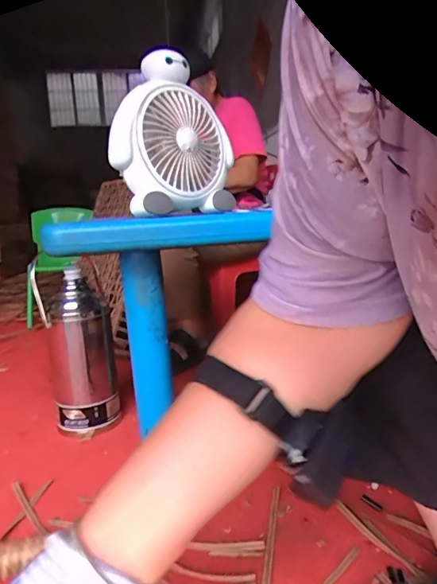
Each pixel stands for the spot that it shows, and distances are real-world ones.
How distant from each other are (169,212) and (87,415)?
1.755 feet

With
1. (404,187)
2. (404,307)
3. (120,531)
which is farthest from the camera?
(404,307)

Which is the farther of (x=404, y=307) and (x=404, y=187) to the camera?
(x=404, y=307)

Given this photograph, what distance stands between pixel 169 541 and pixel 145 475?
43 millimetres

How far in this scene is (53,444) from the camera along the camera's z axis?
3.338 ft

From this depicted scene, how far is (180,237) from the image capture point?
0.563 metres

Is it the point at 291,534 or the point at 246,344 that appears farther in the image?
the point at 291,534

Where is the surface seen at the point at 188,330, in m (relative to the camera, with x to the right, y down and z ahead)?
(-0.097, 0.125, 1.446)

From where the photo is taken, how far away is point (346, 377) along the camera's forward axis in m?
0.332

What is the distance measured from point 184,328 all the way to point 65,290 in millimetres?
510

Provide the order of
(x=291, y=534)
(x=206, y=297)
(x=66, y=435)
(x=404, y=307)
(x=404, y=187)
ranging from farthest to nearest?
(x=206, y=297) → (x=66, y=435) → (x=291, y=534) → (x=404, y=307) → (x=404, y=187)

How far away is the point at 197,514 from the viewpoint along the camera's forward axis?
0.291 meters

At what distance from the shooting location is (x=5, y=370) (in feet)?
4.870

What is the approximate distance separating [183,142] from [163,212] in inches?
5.34

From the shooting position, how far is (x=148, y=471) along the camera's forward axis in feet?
0.954

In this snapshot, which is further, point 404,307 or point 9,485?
point 9,485

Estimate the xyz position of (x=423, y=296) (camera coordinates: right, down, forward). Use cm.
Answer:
(11.0, 0.2, 23.8)

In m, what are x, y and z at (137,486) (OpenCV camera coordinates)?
(-0.052, 0.126, 0.288)

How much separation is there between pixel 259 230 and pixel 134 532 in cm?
40.8

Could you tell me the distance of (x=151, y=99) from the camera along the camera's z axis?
0.760m

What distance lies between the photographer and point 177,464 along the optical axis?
11.52 inches

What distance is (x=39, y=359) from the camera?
1547mm

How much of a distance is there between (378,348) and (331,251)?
0.101m
